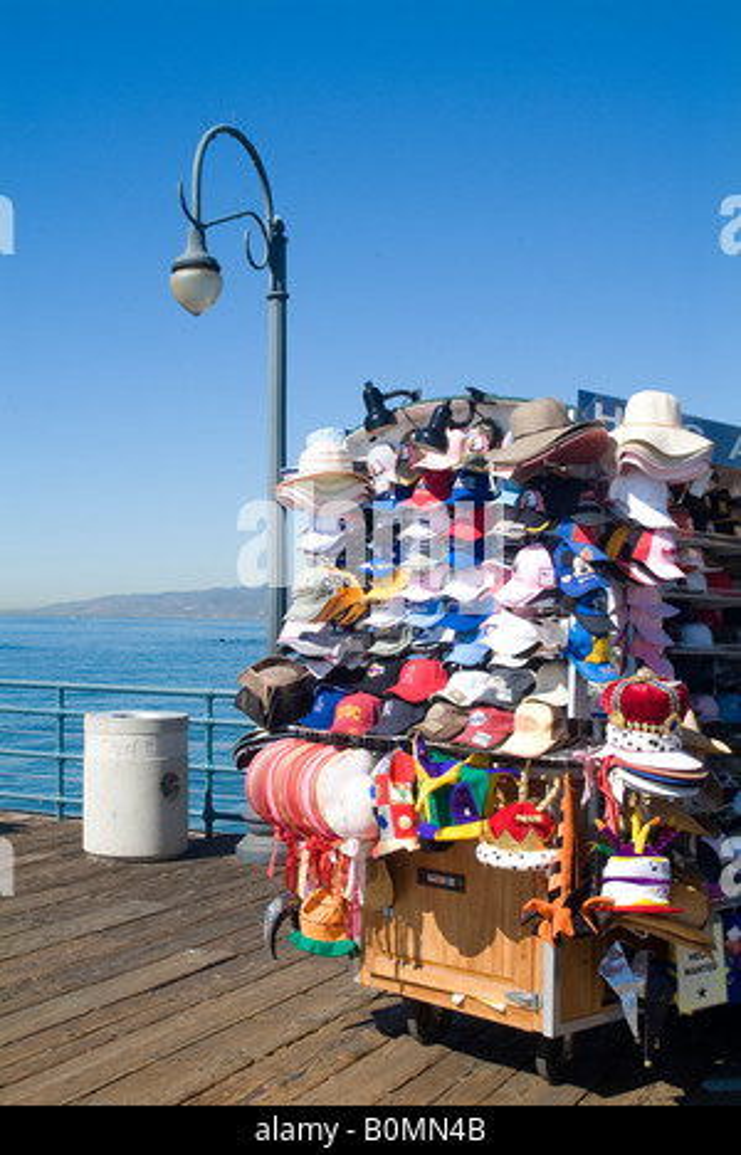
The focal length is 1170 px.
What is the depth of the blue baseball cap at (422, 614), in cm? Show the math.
Edge pixels: (405, 614), (445, 614)
True size ≈ 17.0 cm
Apparent size = 445 - 405 = 40 px
Distance from the camera = focal length × true size / apparent size = 1170 × 17.0 / 40 = 497.2 cm
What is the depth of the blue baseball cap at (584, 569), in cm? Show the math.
Edge pixels: (580, 542), (580, 598)
True size ≈ 20.3 cm
Apparent size = 598 - 542 = 56 px
Distance from the camera = focal length × true size / apparent size = 1170 × 20.3 / 56 = 424.1 cm
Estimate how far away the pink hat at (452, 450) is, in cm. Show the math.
Edge pixels: (418, 462), (461, 462)
True size ≈ 17.9 cm
Apparent size = 461 - 418 = 43 px
Distance from the camera = focal length × true size / apparent size = 1170 × 17.9 / 43 = 487.0 cm
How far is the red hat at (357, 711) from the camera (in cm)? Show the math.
Edge pixels: (333, 713), (378, 713)
True size ≈ 18.4 cm
Apparent size = 378 - 333 = 45 px
Distance from the camera = focal length × true size / apparent size = 1170 × 18.4 / 45 = 478.4 cm
